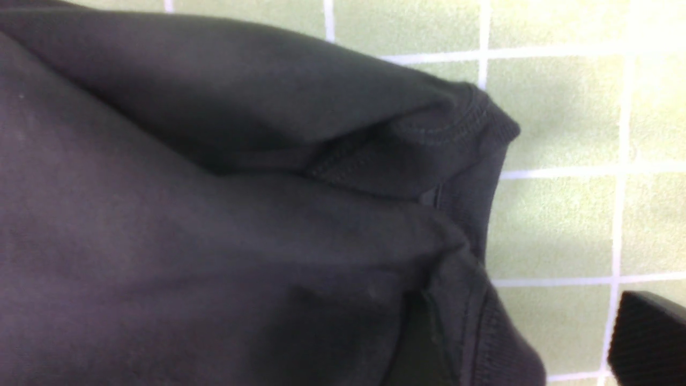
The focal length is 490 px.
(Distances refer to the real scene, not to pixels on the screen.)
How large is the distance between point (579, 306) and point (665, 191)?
0.05 m

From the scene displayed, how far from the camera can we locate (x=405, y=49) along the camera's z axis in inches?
5.93

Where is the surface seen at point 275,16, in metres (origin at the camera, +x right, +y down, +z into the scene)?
(-0.023, -0.056, 0.147)

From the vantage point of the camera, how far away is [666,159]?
165mm

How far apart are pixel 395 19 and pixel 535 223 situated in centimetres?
8.3

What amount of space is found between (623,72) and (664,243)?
0.209ft

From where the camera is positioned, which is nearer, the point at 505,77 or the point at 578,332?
the point at 505,77

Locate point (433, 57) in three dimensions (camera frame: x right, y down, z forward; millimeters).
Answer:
(25, -45, 152)

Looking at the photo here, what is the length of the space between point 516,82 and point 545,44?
14 millimetres

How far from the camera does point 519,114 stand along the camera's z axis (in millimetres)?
157

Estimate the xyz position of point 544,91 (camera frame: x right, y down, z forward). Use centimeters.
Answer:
(6.1, -3.5, 15.6)

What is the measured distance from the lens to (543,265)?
0.17m

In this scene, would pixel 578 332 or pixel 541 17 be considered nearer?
pixel 541 17

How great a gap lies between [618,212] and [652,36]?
0.06m

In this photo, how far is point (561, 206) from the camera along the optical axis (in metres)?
0.17

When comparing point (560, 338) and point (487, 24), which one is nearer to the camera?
point (487, 24)

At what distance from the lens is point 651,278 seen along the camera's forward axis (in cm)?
17.6

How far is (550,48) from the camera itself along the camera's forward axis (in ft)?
0.50

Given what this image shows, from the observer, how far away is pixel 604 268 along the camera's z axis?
174 mm

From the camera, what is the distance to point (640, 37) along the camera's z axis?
0.503ft

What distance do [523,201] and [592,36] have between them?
5.6 centimetres
